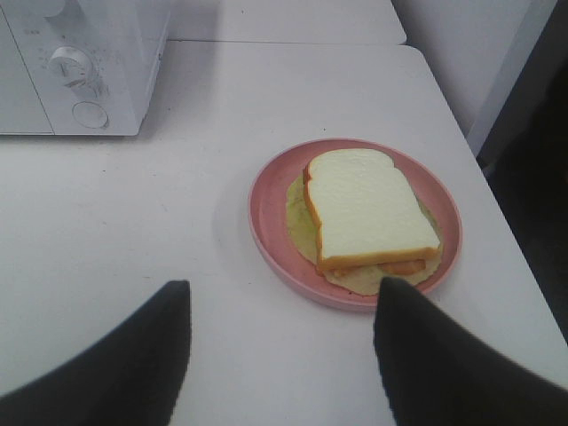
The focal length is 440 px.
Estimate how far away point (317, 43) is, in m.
0.709
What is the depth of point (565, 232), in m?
0.545
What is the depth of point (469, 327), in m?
0.386
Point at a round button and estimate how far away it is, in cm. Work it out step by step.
Location: (90, 114)
Edge pixels: (74, 115), (107, 115)
Span in pixels = 107 - 74 = 33 px
Physical span ~ 3.6 cm
Distance from the camera = focal length * physical span / span in pixels = 440 * 3.6 / 33 = 48.0 cm
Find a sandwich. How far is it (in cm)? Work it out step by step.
Location: (359, 224)
Edge pixels: (309, 259), (411, 190)
Span in pixels = sqrt((411 - 309)**2 + (259 - 190)**2) = 123 px
Physical span ~ 12.0 cm
Distance from the camera = focal length * physical span / span in pixels = 440 * 12.0 / 123 = 42.9 cm
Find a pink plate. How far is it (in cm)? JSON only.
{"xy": [267, 197], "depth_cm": 45.8}
